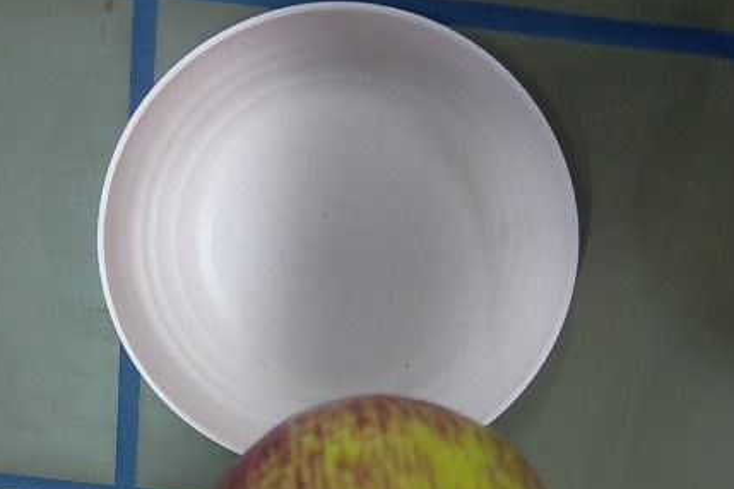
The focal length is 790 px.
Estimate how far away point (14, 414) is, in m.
0.384
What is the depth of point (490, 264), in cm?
35.0
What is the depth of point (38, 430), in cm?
38.6
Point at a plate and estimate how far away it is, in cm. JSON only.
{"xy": [339, 211], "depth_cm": 34.7}
